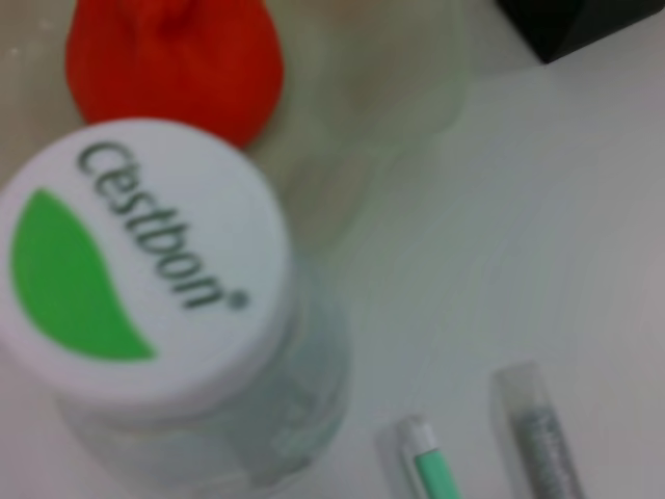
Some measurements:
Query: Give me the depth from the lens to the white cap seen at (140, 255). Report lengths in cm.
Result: 7 centimeters
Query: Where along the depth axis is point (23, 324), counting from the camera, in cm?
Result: 6 centimeters
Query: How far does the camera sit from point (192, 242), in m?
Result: 0.07 meters
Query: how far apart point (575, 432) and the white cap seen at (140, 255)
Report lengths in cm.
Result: 21 centimeters
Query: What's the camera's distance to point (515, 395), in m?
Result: 0.24 meters
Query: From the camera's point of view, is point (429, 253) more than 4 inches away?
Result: yes
